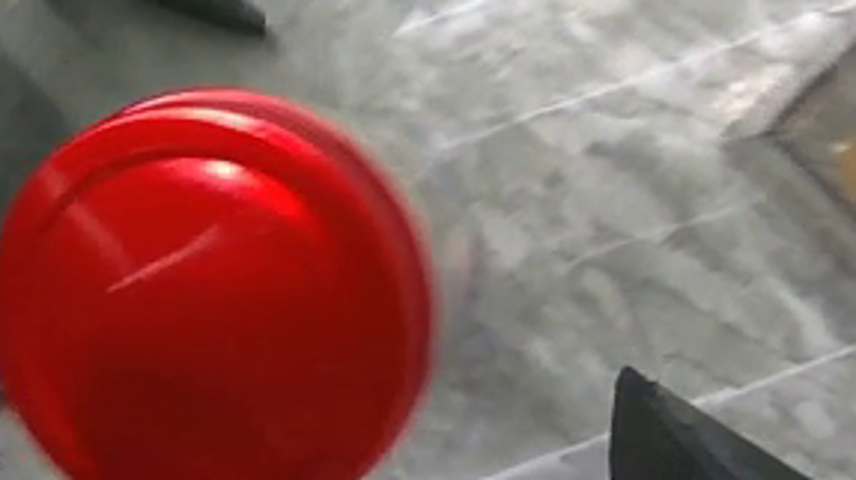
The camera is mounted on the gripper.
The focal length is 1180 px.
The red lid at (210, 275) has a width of 6.1 centimetres.
